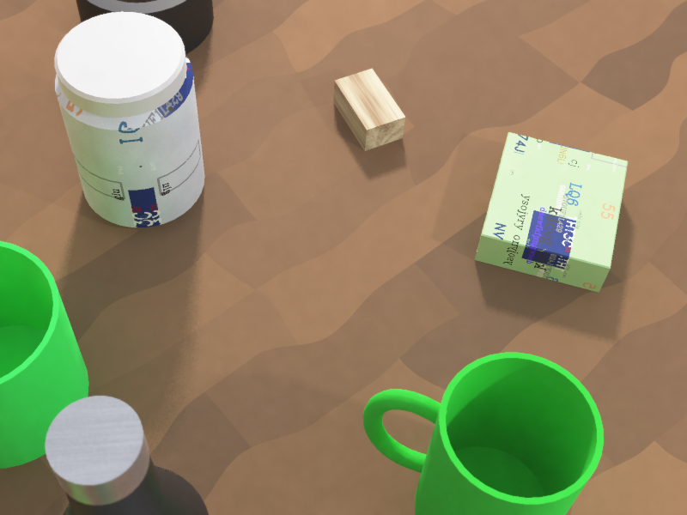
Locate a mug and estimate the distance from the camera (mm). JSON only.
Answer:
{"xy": [498, 439], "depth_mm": 545}

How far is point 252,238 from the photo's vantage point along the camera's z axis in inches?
25.02

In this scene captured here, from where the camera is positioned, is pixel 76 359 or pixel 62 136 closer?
pixel 76 359

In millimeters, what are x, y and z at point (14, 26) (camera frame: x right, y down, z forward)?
(-245, -172, 735)

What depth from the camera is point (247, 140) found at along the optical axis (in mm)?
682

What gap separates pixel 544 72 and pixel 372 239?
203mm

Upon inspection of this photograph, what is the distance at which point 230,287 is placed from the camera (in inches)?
24.15

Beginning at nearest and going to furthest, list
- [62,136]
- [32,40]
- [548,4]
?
1. [62,136]
2. [32,40]
3. [548,4]

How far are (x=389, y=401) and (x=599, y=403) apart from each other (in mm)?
165

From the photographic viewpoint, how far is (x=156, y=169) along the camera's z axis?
58.8cm

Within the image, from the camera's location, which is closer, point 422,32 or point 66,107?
point 66,107

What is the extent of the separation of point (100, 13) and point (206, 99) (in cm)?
9.3

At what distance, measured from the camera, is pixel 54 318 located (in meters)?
0.495

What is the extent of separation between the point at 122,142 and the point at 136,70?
4.1 centimetres

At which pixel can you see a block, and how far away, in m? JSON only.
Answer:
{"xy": [368, 109], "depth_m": 0.674}

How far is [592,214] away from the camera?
62.3cm

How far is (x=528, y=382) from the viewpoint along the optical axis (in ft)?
1.599

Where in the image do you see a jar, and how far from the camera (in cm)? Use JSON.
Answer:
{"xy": [130, 118], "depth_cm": 55.2}

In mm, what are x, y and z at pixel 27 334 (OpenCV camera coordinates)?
(-187, 45, 584)

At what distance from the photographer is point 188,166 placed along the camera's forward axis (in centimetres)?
61.0

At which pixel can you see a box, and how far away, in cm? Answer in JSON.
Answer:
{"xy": [553, 212], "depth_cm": 62.2}
